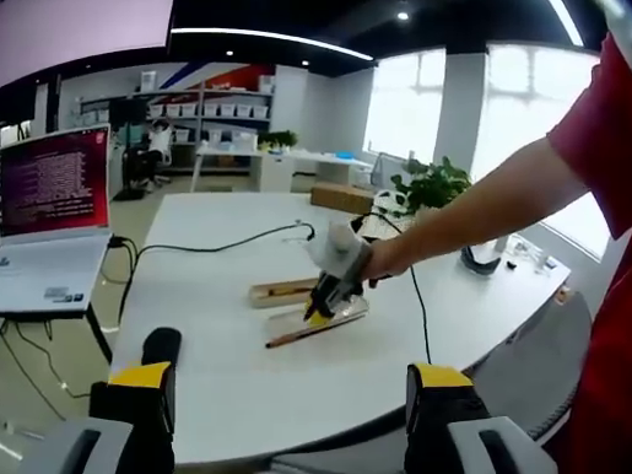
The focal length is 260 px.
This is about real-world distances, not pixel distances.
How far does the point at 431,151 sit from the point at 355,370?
3.622 metres

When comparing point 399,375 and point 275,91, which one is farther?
point 275,91

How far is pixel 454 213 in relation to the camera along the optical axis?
0.311 meters

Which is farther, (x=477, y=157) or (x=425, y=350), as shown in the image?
(x=477, y=157)

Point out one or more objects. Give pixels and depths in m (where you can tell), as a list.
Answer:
- open laptop (52,215)
- mouse (162,344): 0.336 m
- case (282,291): 0.558 m

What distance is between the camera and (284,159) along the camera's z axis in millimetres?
3246

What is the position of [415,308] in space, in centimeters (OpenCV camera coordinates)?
(24.5, 17.2, 58.6)

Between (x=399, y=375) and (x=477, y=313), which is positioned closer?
(x=399, y=375)

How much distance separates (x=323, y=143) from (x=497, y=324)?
20.395ft

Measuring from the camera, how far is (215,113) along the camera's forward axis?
16.283 feet

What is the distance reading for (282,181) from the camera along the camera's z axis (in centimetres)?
334.2

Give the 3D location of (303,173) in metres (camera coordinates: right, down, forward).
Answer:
(-0.253, -1.340, 5.394)

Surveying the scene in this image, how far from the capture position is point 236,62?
488.4 cm

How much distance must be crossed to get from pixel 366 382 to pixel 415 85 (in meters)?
4.317

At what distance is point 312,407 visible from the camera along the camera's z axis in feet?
1.045

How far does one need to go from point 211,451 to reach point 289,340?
0.244m

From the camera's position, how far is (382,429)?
0.295 meters

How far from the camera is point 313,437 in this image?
10.65 inches
